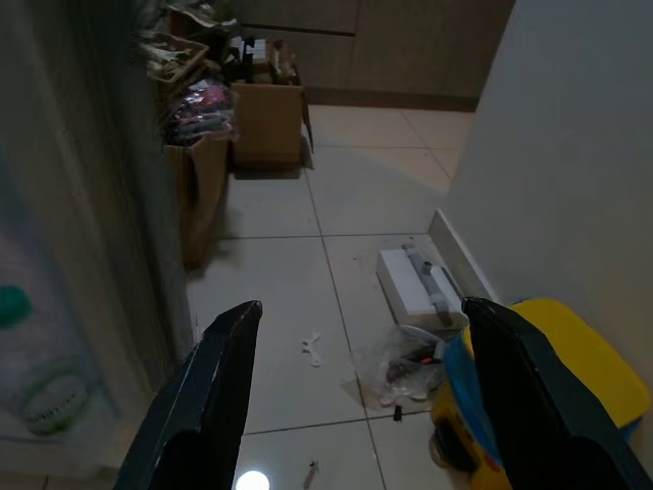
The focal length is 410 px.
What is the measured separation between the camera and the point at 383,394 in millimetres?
949

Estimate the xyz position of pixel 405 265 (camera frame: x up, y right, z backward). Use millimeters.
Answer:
(-75, 218, -1152)

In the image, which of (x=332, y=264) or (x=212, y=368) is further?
(x=332, y=264)

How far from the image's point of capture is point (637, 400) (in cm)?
65.0

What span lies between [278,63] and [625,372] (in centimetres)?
135.0

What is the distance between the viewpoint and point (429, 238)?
142.6 cm

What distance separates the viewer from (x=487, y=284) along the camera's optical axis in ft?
3.67

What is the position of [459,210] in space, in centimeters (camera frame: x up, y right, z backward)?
(8.6, 40.4, -126.0)

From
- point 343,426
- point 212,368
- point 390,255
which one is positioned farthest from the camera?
point 390,255

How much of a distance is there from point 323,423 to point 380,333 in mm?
285

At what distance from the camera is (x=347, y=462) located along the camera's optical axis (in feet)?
2.75

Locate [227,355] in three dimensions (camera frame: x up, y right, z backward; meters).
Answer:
(-0.023, -0.020, -0.082)

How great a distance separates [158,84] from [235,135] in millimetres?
205

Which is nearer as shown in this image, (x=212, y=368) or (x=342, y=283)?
(x=212, y=368)

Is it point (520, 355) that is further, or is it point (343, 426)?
point (343, 426)

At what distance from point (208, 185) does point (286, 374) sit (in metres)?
0.54

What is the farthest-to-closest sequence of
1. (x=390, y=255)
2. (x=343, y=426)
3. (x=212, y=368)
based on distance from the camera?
1. (x=390, y=255)
2. (x=343, y=426)
3. (x=212, y=368)

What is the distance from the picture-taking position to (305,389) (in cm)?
94.4

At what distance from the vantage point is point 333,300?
1.16 meters

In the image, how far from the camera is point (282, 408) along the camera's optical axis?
90.3 centimetres

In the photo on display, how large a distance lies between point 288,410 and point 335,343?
21.1cm

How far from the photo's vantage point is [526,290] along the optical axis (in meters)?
0.96

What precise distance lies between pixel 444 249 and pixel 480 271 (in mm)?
192
